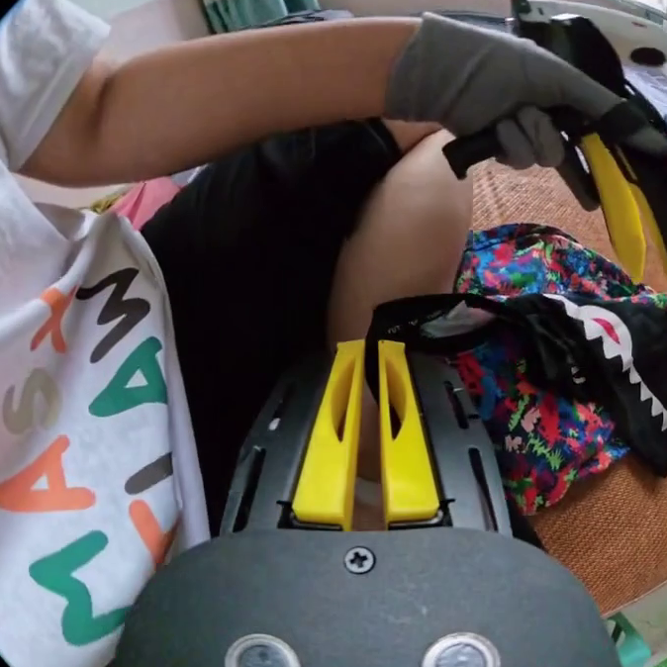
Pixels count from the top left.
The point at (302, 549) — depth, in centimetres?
5
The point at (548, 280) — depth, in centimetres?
27
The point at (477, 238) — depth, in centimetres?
33
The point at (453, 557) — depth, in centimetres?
4
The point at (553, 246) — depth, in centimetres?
29
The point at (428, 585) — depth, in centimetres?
4
